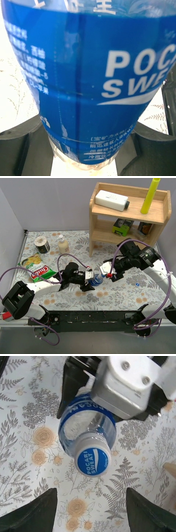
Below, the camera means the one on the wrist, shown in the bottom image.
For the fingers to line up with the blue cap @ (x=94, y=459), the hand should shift 0.002 meters to the right.
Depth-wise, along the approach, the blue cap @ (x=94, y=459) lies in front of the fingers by 0.020 meters.
